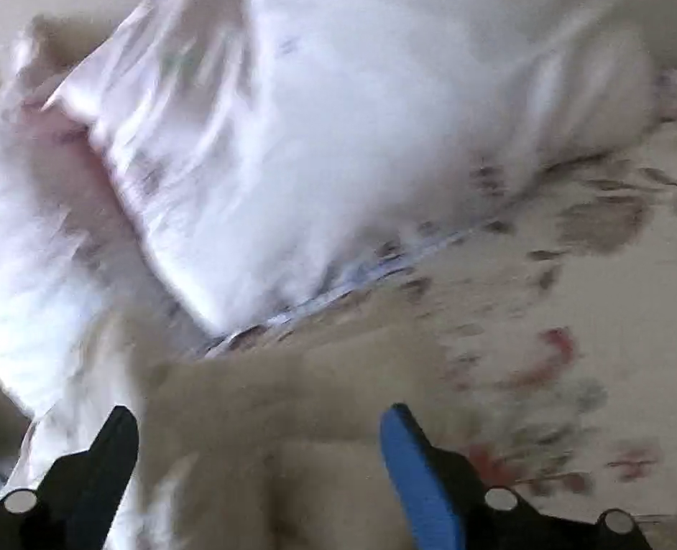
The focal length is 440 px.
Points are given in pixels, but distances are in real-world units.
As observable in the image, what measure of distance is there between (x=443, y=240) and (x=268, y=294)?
0.537 ft

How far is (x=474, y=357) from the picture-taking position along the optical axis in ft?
0.922

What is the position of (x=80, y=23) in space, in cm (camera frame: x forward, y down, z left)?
(38.2, -29.6, 27.4)

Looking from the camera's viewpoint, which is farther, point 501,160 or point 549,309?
point 501,160

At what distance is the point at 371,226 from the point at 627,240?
0.659 feet

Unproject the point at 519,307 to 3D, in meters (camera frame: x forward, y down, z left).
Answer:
(0.289, 0.020, -0.125)

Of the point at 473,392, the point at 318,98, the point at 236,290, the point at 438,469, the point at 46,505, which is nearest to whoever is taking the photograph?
the point at 46,505

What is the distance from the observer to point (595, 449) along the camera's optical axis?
0.189 metres

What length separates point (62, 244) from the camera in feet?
1.372

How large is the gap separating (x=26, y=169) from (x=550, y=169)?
0.523 metres

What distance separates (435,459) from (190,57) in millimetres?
358

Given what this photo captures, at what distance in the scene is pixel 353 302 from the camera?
37.7cm

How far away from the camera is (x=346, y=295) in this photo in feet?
1.287

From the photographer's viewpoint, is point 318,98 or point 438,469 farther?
point 318,98

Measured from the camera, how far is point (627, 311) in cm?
23.4

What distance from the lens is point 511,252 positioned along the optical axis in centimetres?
33.1

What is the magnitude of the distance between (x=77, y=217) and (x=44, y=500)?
0.428 m

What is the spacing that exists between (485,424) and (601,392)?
0.235 ft

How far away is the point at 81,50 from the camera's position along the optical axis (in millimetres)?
403

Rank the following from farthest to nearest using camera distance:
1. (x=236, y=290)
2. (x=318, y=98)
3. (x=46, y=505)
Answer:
(x=236, y=290)
(x=318, y=98)
(x=46, y=505)

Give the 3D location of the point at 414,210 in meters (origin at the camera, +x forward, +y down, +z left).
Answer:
(0.346, -0.051, -0.060)

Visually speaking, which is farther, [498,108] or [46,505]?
[498,108]

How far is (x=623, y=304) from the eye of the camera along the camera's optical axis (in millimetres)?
238
